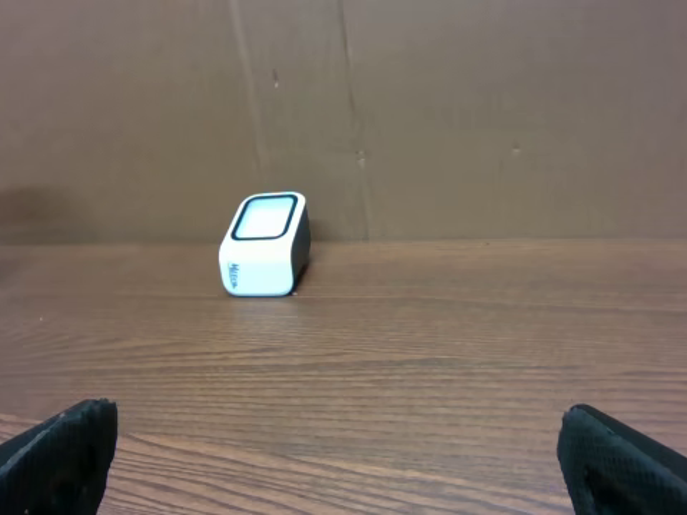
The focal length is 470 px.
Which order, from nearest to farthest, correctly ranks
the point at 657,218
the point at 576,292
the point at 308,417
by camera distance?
the point at 308,417 < the point at 576,292 < the point at 657,218

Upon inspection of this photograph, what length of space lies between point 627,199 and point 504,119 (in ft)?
0.563

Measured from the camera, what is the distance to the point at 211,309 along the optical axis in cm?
53.2

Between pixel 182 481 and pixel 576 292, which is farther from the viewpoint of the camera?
pixel 576 292

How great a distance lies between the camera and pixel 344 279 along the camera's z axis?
0.556 metres

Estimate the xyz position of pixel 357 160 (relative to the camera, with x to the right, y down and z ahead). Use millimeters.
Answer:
(18, -127, 612)

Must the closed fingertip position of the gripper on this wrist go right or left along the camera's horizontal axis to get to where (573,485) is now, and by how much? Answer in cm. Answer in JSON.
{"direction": "right", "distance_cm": 4.6}

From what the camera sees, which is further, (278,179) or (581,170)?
(278,179)

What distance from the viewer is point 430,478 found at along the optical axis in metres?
0.296

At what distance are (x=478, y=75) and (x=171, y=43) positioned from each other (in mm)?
400

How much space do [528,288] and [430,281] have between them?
10.4 centimetres

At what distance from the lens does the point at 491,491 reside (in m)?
0.282

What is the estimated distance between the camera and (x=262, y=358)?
43.5cm

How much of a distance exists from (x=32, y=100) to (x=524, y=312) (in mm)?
774

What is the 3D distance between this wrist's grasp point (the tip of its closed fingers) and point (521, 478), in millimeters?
244

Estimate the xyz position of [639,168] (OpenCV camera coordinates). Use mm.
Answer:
(334, -101, 524)

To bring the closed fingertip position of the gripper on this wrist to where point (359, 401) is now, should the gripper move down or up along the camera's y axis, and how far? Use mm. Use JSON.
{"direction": "down", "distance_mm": 79}

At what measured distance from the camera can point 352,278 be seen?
55.7cm

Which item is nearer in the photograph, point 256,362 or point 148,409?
point 148,409

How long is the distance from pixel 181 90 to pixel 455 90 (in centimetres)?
37.1

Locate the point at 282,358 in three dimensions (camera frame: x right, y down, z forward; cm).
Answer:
(-5.7, 9.4, 43.1)

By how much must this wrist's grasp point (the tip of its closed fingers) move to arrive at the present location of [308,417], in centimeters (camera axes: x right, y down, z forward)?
(-2.6, 8.9, 26.3)

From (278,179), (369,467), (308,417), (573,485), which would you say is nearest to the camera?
(573,485)

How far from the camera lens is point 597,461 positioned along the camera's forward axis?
82 millimetres

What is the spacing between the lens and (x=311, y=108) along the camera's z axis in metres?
0.597

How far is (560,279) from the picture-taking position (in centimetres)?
49.2

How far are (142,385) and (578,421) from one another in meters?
0.412
